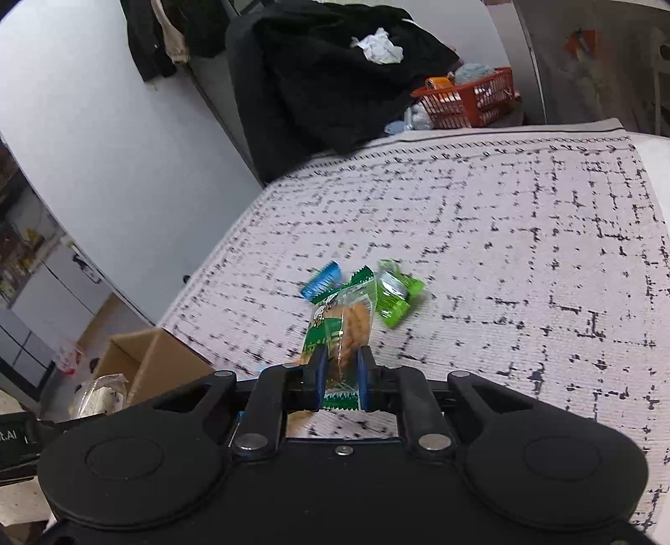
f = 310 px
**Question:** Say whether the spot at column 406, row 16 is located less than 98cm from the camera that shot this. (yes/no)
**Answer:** yes

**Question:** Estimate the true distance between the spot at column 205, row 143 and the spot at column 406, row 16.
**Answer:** 115.2cm

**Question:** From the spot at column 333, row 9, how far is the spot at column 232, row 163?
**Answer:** 112.1cm

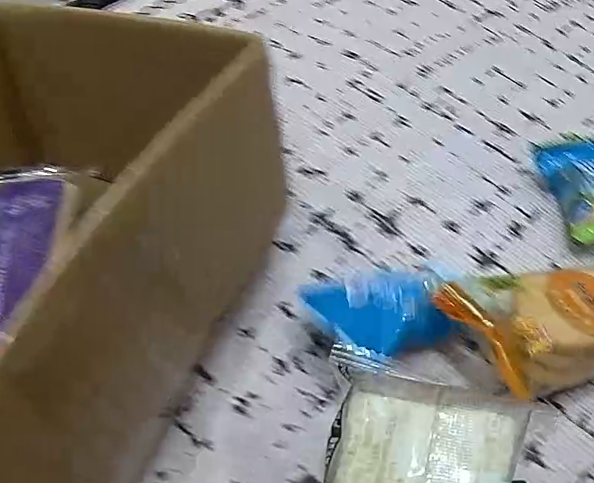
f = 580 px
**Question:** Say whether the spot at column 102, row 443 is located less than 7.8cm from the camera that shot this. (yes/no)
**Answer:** no

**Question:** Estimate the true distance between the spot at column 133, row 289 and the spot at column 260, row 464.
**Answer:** 7.7cm

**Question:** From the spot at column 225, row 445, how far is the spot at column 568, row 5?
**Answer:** 37.9cm

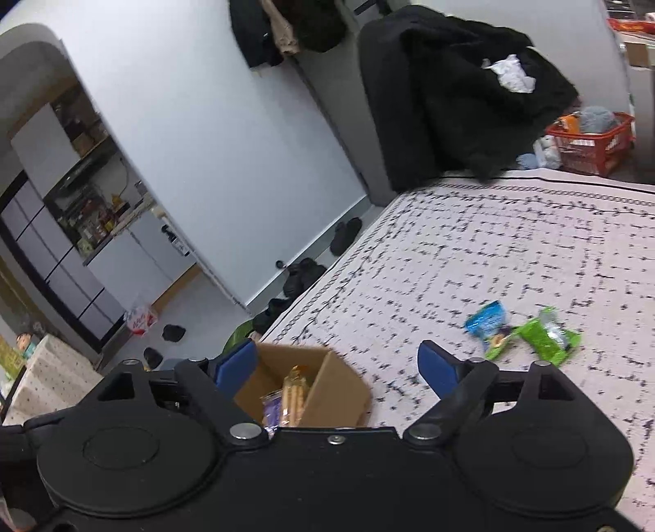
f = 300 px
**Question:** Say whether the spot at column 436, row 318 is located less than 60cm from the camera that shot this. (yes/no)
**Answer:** yes

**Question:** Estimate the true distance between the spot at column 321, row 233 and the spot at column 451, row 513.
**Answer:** 158.0cm

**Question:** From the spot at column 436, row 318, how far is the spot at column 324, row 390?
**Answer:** 17.4cm

